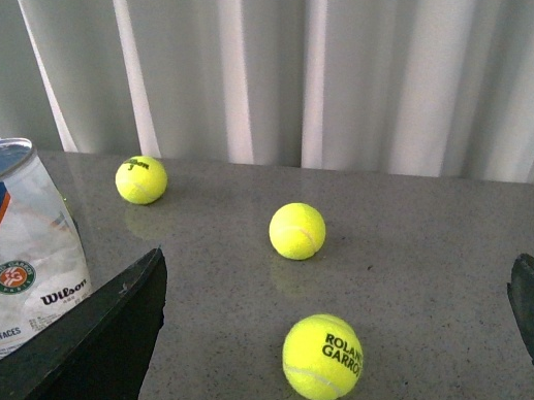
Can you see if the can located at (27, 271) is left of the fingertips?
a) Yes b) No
a
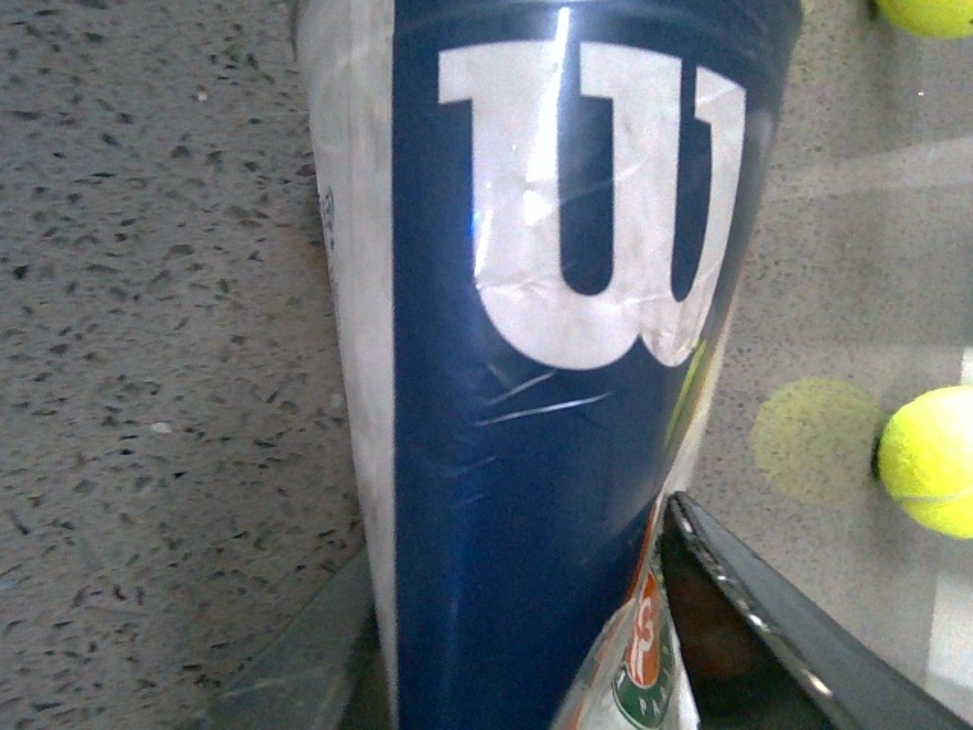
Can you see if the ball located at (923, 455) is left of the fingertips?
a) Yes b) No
b
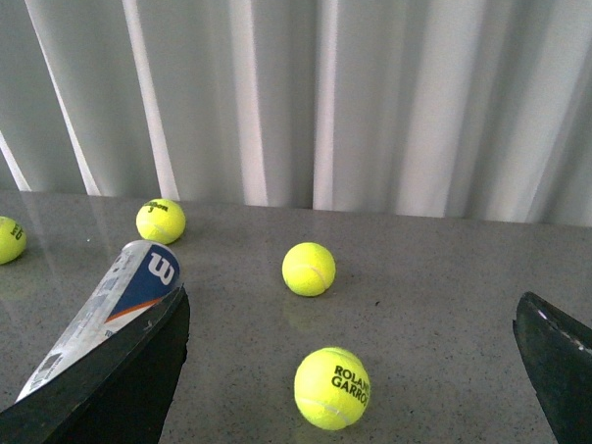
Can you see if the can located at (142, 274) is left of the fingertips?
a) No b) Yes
b
